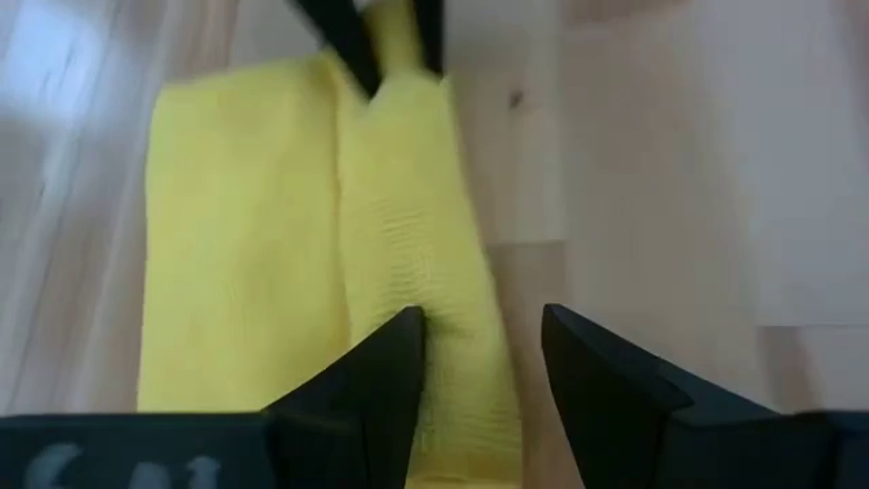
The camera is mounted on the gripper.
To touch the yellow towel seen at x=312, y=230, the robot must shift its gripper 5.1 cm left, 1.2 cm up and 4.1 cm forward.
